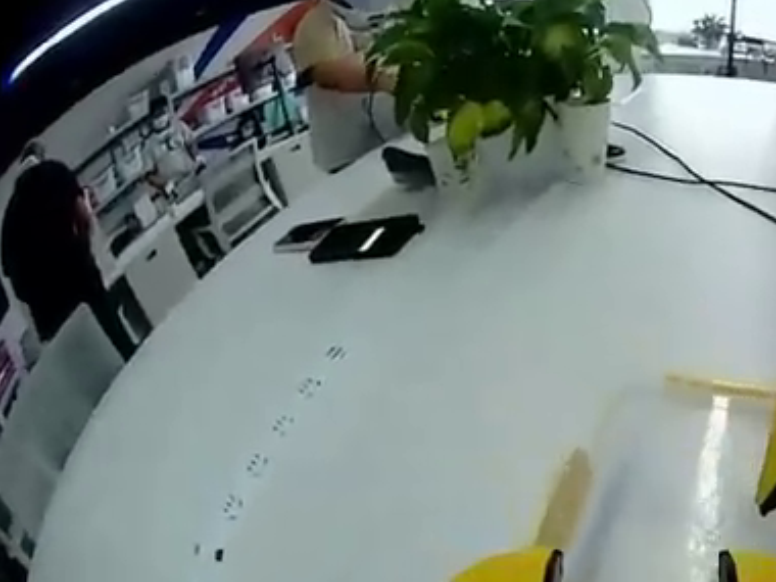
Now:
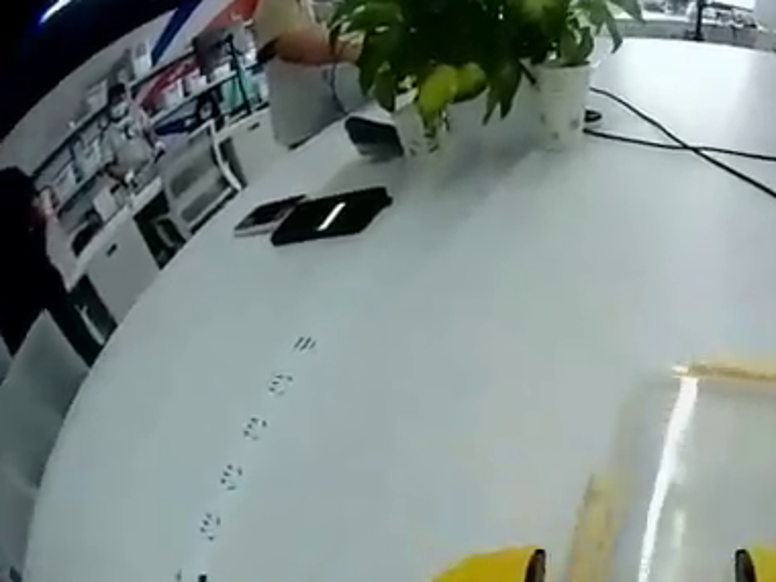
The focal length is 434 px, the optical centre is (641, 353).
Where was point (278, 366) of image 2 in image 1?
[309, 371]
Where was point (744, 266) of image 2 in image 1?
[751, 293]
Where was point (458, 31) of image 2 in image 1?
[484, 70]
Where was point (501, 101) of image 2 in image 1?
[526, 136]
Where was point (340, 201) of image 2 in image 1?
[376, 226]
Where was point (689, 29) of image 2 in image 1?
[721, 64]
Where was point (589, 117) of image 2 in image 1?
[611, 152]
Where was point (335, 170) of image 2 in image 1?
[372, 196]
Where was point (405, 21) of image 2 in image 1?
[436, 57]
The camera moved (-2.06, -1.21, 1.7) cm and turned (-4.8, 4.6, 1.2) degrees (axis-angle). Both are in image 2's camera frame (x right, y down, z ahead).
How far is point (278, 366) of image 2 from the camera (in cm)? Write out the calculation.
Same point in image 1: (309, 371)
Lens distortion: too large to triangulate
Depth by eye: about 25.6 cm
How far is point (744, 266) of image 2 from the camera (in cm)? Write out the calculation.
Same point in image 1: (751, 293)
Lens distortion: small
Corrected for the turn = (751, 293) rotated by (4.8, -4.6, -1.2) degrees = (714, 255)
Disparity in x = 714 - 744 = -30 px
Pixels from centre = 714 - 641 = 73 px
Depth = (focal length * move right - pixels from centre * move ahead) / disparity = (434 * (-2.06) - 73 * 1.7) / (-30) = (-894.04 - 124.1) / (-30) = -1018.14 / (-30) = 33.9 cm
